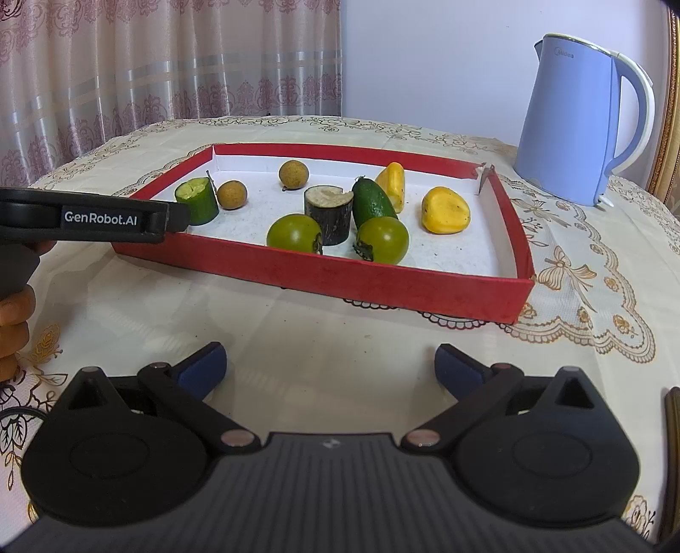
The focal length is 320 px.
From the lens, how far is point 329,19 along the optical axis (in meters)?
1.019

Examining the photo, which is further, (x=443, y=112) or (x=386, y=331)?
(x=443, y=112)

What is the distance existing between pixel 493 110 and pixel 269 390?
3.679 feet

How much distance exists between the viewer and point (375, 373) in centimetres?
14.7

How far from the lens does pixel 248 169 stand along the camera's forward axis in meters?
0.347

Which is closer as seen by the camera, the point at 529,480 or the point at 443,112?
the point at 529,480

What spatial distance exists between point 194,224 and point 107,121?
79.9 centimetres

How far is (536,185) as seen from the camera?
35.6cm

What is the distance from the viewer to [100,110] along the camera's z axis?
25.06 inches

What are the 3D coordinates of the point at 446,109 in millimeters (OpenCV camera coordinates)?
(418, -583, 987)

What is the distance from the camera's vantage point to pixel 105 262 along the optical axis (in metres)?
0.214

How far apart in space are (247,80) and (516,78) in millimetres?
918

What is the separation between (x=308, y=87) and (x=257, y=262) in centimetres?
124.2

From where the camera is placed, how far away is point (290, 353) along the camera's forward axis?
156 mm

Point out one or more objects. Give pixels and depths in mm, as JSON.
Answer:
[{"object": "blue kettle", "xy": [583, 122], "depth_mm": 273}, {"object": "table", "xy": [340, 340], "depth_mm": 163}]

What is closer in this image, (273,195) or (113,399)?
(113,399)

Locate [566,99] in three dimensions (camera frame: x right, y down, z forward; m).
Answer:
(0.299, -0.217, 0.275)

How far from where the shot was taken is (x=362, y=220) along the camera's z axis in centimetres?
21.7
